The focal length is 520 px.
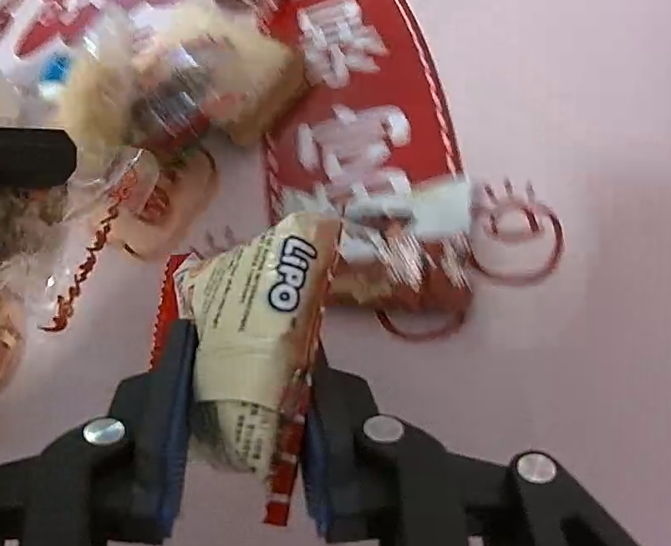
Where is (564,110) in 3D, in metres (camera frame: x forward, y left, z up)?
(0.217, -0.111, 0.071)

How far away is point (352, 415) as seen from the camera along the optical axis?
0.286 ft

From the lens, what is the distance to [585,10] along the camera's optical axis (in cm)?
23.5

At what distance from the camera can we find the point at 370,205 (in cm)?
20.8

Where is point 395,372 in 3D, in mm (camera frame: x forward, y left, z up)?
(194, -24, -38)

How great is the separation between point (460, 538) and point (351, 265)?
14.1 centimetres

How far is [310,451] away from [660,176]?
19.7cm

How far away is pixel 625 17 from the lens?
0.23m

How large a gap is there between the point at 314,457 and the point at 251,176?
0.19 m

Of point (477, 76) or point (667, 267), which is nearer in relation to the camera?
point (667, 267)

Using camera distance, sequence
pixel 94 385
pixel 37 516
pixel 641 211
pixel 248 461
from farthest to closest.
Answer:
pixel 94 385 > pixel 641 211 > pixel 248 461 > pixel 37 516

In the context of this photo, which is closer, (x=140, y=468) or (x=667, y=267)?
(x=140, y=468)

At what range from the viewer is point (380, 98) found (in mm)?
247

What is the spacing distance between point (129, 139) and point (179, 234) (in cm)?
5.4

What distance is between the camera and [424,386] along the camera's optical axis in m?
0.19

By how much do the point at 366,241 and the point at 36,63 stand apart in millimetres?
356

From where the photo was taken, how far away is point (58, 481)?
0.06m

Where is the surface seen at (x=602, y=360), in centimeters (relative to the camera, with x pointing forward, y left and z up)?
(17.4, -10.2, -3.6)

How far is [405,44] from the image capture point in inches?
10.11

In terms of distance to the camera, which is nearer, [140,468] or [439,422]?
[140,468]

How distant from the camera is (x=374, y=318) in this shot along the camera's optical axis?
0.671 ft

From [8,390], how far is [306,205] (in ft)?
0.62

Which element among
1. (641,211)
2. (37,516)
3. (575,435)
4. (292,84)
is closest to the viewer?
(37,516)
